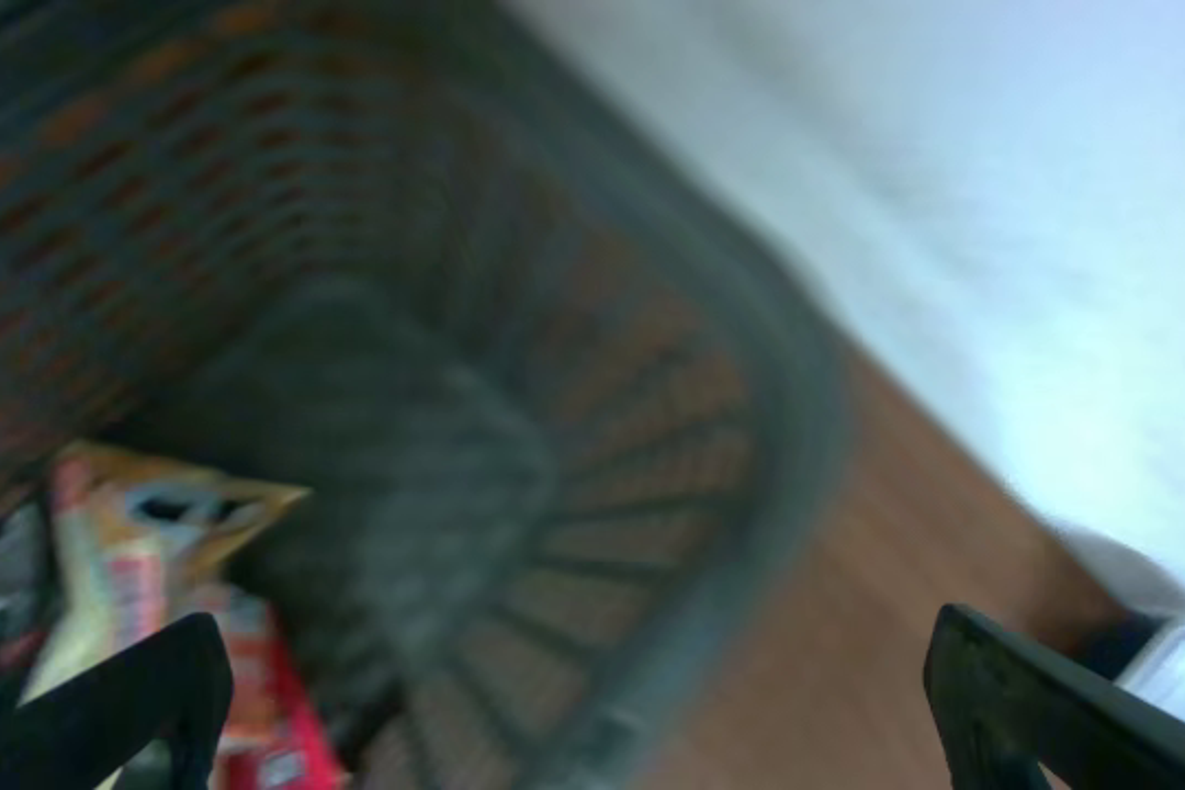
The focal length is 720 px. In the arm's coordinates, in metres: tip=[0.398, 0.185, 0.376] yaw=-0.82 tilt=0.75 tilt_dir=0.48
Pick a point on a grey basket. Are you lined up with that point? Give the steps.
Grey basket: at (290, 249)
Going straight down, the gripper lands at: (439, 599)
Gap right in the image ~ -0.106 m
Gap up in the image ~ 0.211 m
Image right, in the arm's axes = (cos(yaw), sin(yaw)) = (cos(-0.82), sin(-0.82)) = (0.682, -0.731)
Image up, in the arm's axes = (-sin(yaw), cos(yaw)) = (0.731, 0.682)
Move = gap right * image right + gap up * image up = -0.106 * (0.682, -0.731) + 0.211 * (0.731, 0.682) = (0.082, 0.221) m
New position = tip + move = (0.398, 0.185) + (0.082, 0.221) = (0.480, 0.406) m
Length of the move = sqrt(0.082**2 + 0.221**2) = 0.236 m
Lined up (within 0.02 m)? 0.236 >= 0.02, so no
